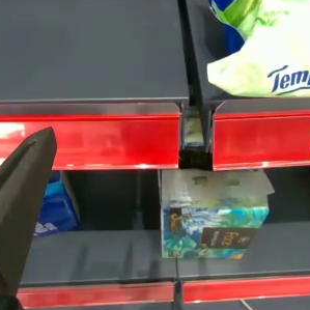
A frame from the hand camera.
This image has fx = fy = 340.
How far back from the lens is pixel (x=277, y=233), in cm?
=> approx. 61.7 cm
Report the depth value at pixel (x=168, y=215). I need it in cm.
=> approx. 45.3 cm
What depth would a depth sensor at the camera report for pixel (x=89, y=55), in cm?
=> approx. 25.5 cm
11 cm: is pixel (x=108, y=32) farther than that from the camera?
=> yes
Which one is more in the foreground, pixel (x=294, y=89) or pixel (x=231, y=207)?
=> pixel (x=294, y=89)
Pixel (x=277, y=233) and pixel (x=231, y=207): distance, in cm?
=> approx. 23.2 cm
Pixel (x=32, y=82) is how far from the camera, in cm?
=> approx. 24.2 cm
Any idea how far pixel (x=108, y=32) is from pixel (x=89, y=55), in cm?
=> approx. 2.9 cm
